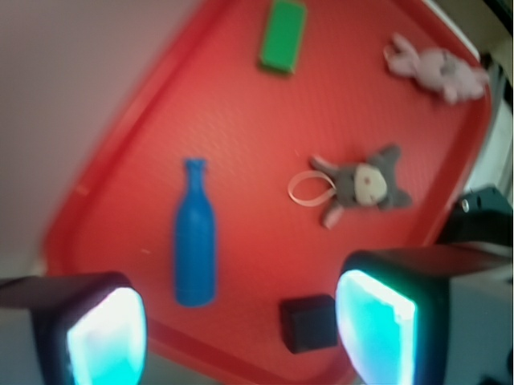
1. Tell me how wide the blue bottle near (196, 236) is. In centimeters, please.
About 3 centimeters.
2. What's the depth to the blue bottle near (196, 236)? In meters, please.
Roughly 0.19 meters from the viewpoint.
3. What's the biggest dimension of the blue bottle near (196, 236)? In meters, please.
around 0.11 meters
